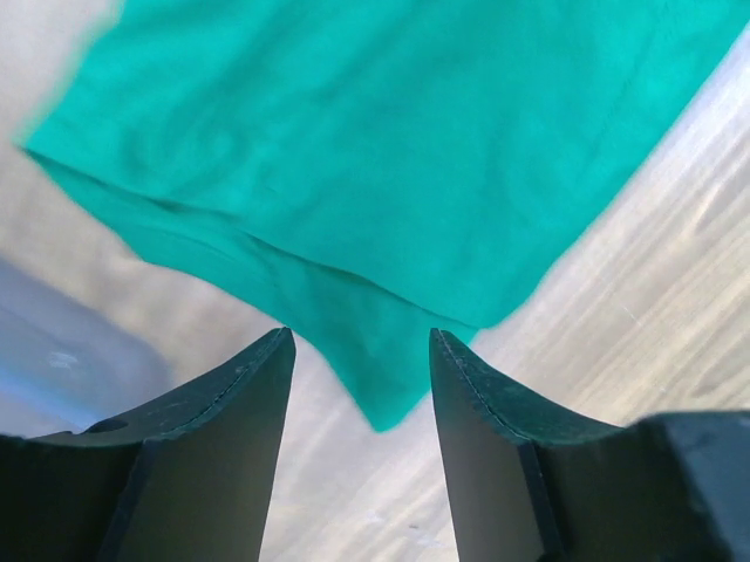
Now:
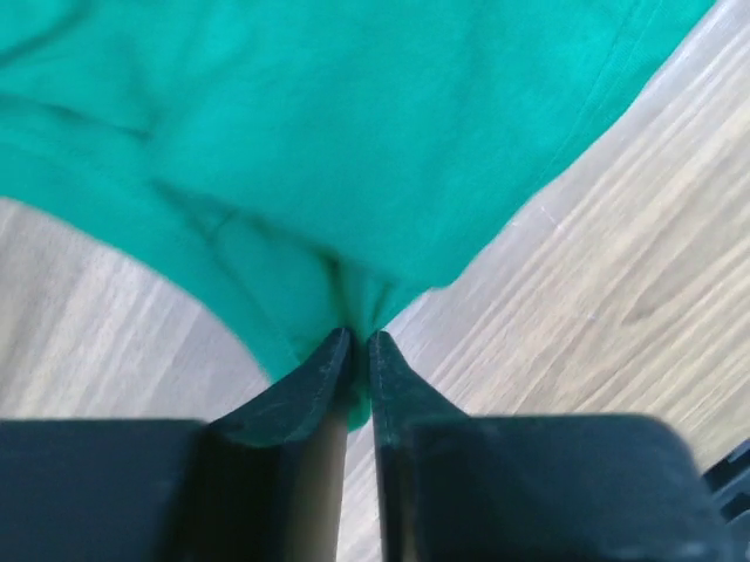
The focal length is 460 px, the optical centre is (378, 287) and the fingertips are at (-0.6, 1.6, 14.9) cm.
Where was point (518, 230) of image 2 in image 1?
[606, 324]
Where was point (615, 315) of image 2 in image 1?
[683, 389]
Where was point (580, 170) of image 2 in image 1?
[655, 282]
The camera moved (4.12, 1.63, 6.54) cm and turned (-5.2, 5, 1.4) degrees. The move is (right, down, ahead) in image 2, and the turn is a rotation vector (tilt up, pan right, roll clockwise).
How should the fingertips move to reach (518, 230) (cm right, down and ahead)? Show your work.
Match in image 1: (606, 324)
Lens distortion: small
With the camera's turn undone = (606, 324) rotated by (5.2, -5, -1.4) degrees = (558, 277)
Parallax in y = 277 - 230 = 47 px
Pixels from centre = 277 - 287 = -10 px
Depth = (focal length × move down - pixels from centre × move ahead) / parallax = (460 × 1.63 - (-10) × 6.54) / 47 = (749.8 - (-65.4)) / 47 = 815.2 / 47 = 17.3 cm
Right of the camera = (x - centre x) × depth / focal length = (518 - 378) × 17.3 / 460 = 5.3 cm
Down from the camera = (y - centre y) × depth / focal length = (230 - 287) × 17.3 / 460 = -2.1 cm
Offset = (right, down, depth) - fingertips = (5.3, -2.1, 17.3) - (-0.6, 1.6, 14.9) = (5.9, -3.7, 2.4) cm
If I closed now, would that point be between the fingertips? no
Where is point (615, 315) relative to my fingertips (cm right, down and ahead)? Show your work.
Match in image 1: (683, 389)
Lens distortion: small, but the point shifts too little to triangulate reliably
Estimated depth ≈ 19.1 cm
Right of the camera ≈ 10.0 cm
Down from the camera ≈ 1.2 cm
Offset = (right, down, depth) - fingertips = (10.0, 1.2, 19.1) - (-0.6, 1.6, 14.9) = (10.6, -0.4, 4.2) cm
If I closed now, would that point be between the fingertips? no
